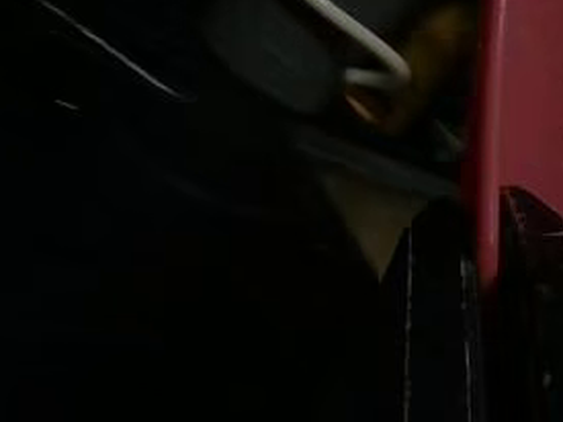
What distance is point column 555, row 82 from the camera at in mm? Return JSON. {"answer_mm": 176}
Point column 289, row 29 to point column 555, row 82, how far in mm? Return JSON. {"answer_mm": 379}
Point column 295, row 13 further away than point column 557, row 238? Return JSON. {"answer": true}
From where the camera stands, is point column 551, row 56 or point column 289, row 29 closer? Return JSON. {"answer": "point column 551, row 56"}
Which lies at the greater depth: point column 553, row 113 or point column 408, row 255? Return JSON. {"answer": "point column 553, row 113"}
